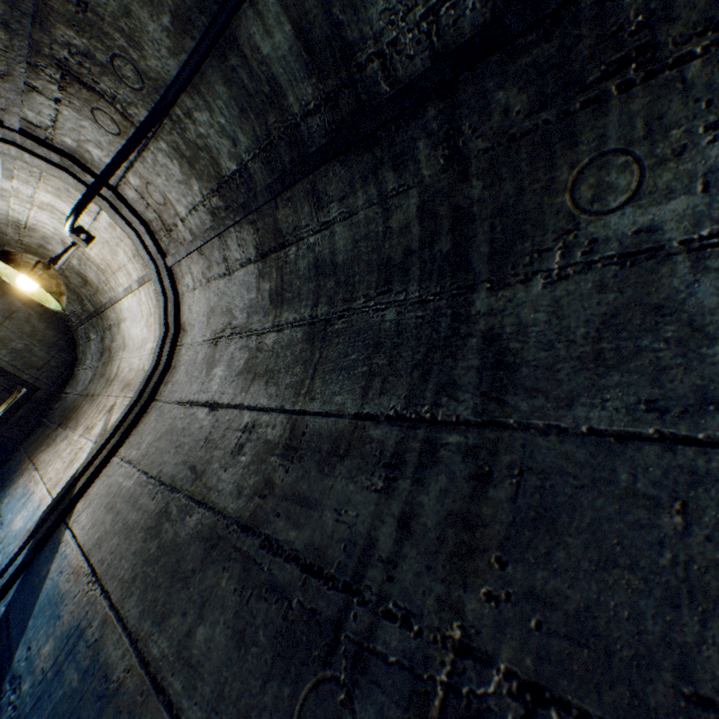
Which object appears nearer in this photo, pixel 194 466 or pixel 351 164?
pixel 351 164

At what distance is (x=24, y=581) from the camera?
1549 mm

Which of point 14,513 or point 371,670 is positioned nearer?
point 371,670

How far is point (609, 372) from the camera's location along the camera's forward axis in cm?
58

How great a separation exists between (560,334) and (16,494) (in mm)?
3660

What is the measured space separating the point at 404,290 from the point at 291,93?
0.73m

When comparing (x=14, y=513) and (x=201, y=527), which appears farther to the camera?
(x=14, y=513)

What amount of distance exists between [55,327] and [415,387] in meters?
5.39

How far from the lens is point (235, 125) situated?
130 centimetres

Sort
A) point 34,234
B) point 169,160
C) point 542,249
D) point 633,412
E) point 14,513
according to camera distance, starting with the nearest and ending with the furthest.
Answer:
1. point 633,412
2. point 542,249
3. point 169,160
4. point 14,513
5. point 34,234

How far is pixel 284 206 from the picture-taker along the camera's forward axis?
133 cm

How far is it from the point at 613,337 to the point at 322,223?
36.9 inches

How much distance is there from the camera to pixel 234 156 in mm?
1389

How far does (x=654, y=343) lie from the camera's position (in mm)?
554

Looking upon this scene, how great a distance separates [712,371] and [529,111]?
0.61 m

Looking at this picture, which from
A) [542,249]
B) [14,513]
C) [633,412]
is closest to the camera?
[633,412]

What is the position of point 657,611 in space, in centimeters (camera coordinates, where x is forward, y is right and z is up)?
(41, 34, -29)

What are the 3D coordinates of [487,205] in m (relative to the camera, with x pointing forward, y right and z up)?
(0.83, 0.29, 0.35)

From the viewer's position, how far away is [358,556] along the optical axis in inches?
26.7

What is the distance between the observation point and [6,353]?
13.6 ft

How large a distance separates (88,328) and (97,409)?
173 cm

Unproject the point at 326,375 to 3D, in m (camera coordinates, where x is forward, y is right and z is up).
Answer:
(1.07, -0.10, -0.05)

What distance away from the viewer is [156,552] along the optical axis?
3.57 ft
